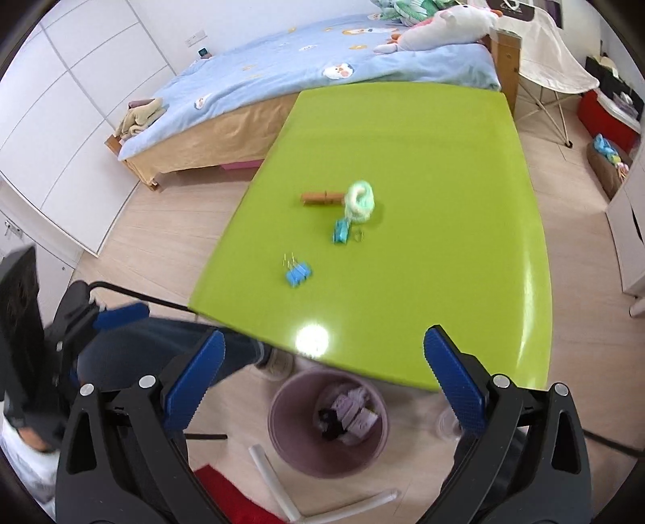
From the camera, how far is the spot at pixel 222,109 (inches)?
Approximately 27 in.
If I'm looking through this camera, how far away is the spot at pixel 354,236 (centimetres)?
Depth: 29 cm.
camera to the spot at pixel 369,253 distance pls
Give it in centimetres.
Roughly 27 cm from the viewpoint.
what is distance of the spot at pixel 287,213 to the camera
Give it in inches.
The camera is 13 in from the spot at pixel 287,213.
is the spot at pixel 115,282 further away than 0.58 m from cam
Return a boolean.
True
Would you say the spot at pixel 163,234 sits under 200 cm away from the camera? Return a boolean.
True
